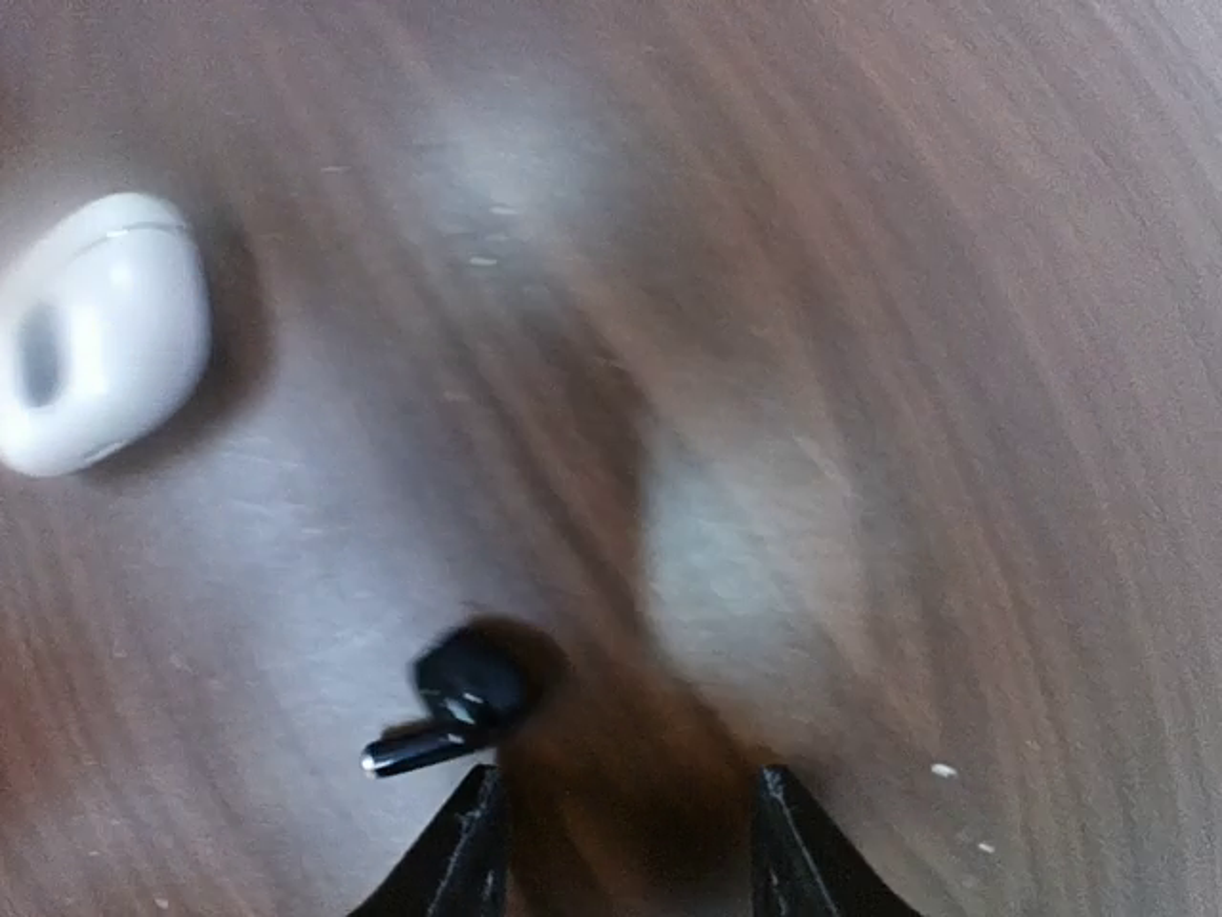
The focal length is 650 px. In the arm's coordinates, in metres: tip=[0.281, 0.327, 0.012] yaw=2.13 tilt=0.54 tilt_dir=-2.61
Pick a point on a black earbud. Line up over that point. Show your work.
Black earbud: pixel (478, 692)
Going straight down, the gripper lands at: (630, 796)
Gap right in the picture: about -0.022 m
Gap up in the picture: about 0.020 m
Picture right, in the arm's axes = (cos(yaw), sin(yaw)) = (cos(2.13), sin(2.13)) = (-0.531, 0.848)
Picture up, in the arm's axes = (-sin(yaw), cos(yaw)) = (-0.848, -0.531)
Move = gap right * picture right + gap up * picture up = -0.022 * (-0.531, 0.848) + 0.020 * (-0.848, -0.531) = (-0.005, -0.029) m
Goal = tip + move = (0.281, 0.327) + (-0.005, -0.029) = (0.276, 0.298) m
Length of the move = sqrt((-0.005)^2 + (-0.029)^2) = 0.029 m
Lined up already (within 0.02 m)? 0.029 >= 0.02, so no
